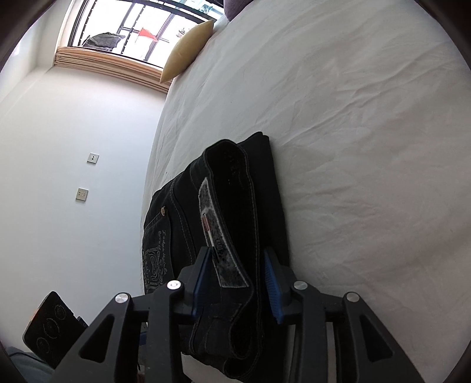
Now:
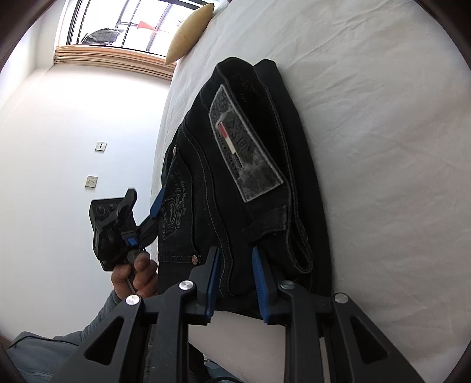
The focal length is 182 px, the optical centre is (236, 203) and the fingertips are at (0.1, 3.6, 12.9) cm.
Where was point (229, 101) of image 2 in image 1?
[210, 201]
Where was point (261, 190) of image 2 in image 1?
[231, 284]
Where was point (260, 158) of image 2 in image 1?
[231, 262]
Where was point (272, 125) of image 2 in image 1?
[250, 228]
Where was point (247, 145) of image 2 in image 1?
[222, 247]
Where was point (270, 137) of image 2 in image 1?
[246, 241]
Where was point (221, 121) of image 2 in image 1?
[205, 213]
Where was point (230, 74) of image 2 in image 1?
[221, 155]
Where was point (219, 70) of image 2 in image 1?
[205, 159]
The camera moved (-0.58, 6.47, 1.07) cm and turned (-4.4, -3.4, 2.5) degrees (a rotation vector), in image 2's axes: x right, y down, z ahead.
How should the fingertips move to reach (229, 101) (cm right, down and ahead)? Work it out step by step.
Match in image 1: (210, 201)
Lens distortion: too large to triangulate
Depth ≈ 11.7 cm
Right of the camera ≈ -0.5 cm
Down from the camera ≈ -7.4 cm
Offset = (right, down, depth) − fingertips = (-0.5, -7.4, 11.7) − (0.1, 3.6, 12.9) = (-0.6, -11.0, -1.2) cm
Between the fingers? no
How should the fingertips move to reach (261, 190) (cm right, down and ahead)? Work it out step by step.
Match in image 1: (231, 284)
Lens distortion: too large to triangulate
Depth ≈ 11.9 cm
Right of the camera = (x − centre x) × depth ÷ focal length = (261 − 236) × 11.9 ÷ 182 = 1.6 cm
Down from the camera = (y − centre y) × depth ÷ focal length = (190 − 203) × 11.9 ÷ 182 = -0.9 cm
Offset = (right, down, depth) − fingertips = (1.6, -0.9, 11.9) − (0.1, 3.6, 12.9) = (1.5, -4.5, -1.0) cm
Between the fingers? no
